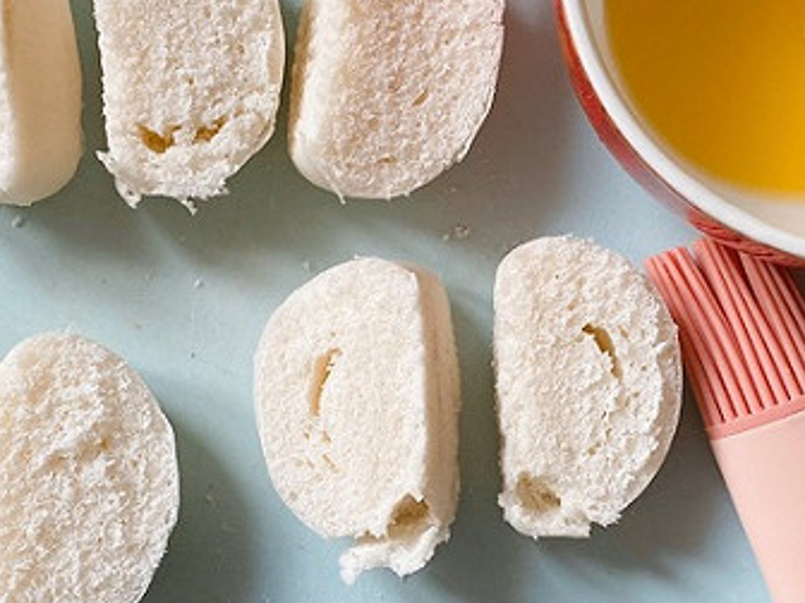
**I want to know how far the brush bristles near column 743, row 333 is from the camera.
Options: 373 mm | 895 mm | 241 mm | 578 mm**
373 mm

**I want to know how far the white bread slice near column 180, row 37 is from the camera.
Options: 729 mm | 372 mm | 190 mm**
372 mm

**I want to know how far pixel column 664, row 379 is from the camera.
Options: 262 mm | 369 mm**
369 mm

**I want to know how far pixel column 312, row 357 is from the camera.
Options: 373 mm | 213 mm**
373 mm

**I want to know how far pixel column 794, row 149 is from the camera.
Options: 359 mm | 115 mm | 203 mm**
359 mm

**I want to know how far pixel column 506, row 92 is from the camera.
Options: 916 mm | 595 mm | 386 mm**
386 mm

